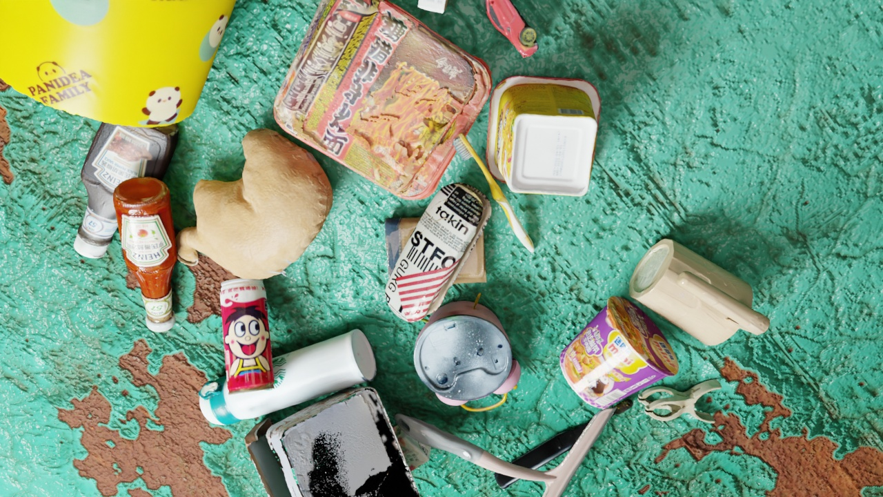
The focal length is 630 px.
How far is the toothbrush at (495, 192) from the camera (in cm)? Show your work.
Edge pixels: (457, 138), (534, 249)
Physical size across the view ≈ 14.6 cm
Apparent size = sqrt((534 - 457)^2 + (249 - 138)^2) = 135 px
Distance from the camera = focal length * physical size / apparent size = 630 * 14.6 / 135 = 68.1 cm
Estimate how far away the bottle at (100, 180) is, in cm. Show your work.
Edge pixels: (142, 127), (89, 257)
Physical size across the view ≈ 16.2 cm
Apparent size = sqrt((142 - 89)^2 + (257 - 127)^2) = 140 px
Distance from the camera = focal length * physical size / apparent size = 630 * 16.2 / 140 = 72.9 cm
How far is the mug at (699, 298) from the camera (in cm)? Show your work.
Edge pixels: (643, 256), (763, 333)
Physical size across the view ≈ 15.5 cm
Apparent size = sqrt((763 - 643)^2 + (333 - 256)^2) = 143 px
Distance from the camera = focal length * physical size / apparent size = 630 * 15.5 / 143 = 68.3 cm
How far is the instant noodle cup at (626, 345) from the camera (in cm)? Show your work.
Edge pixels: (569, 384), (657, 326)
Physical size across the view ≈ 12.4 cm
Apparent size = sqrt((657 - 569)^2 + (384 - 326)^2) = 105 px
Distance from the camera = focal length * physical size / apparent size = 630 * 12.4 / 105 = 74.4 cm
